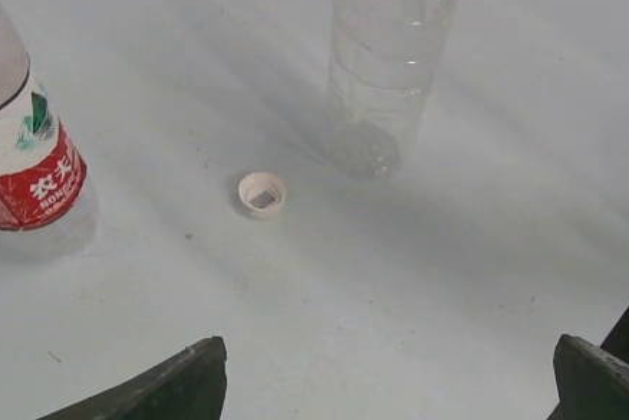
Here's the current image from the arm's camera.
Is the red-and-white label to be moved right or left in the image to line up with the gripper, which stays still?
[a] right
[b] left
a

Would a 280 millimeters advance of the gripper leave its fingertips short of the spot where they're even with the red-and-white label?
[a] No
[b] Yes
a

